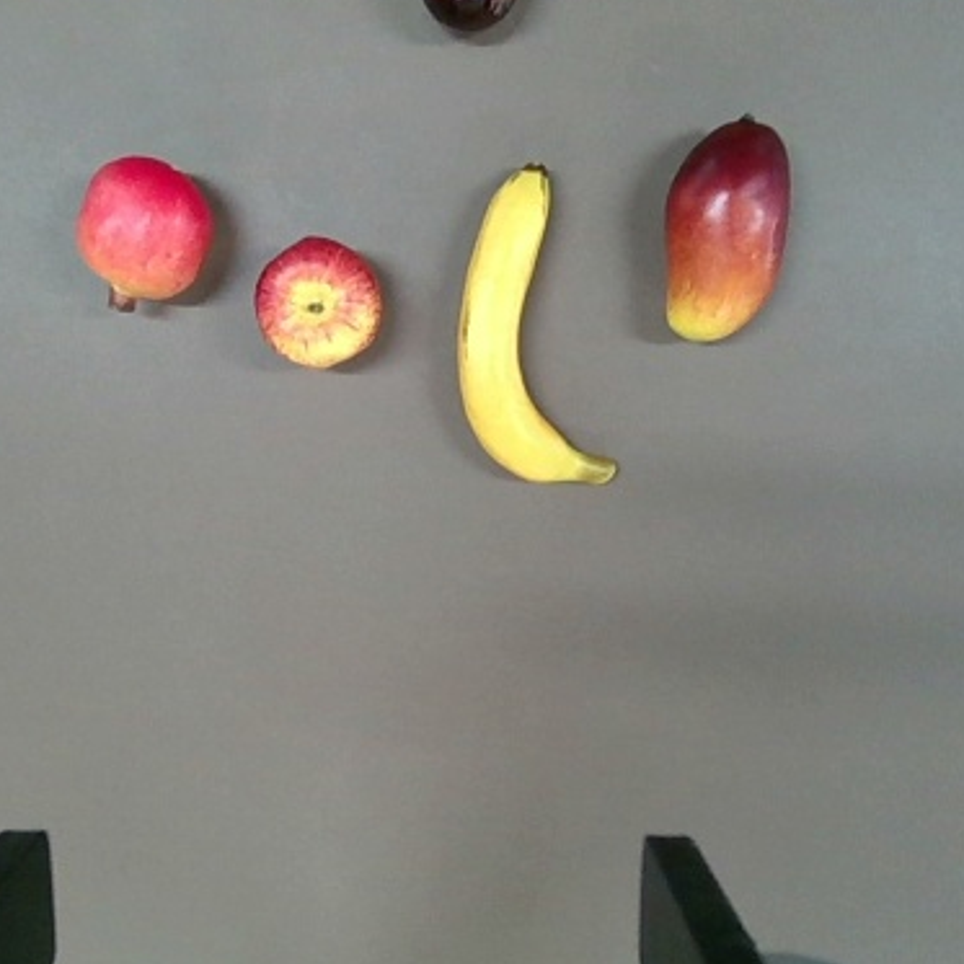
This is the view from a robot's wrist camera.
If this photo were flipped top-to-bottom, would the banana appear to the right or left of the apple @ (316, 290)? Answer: right
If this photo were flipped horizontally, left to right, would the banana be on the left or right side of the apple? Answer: left
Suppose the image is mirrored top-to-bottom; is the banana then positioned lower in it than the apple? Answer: no
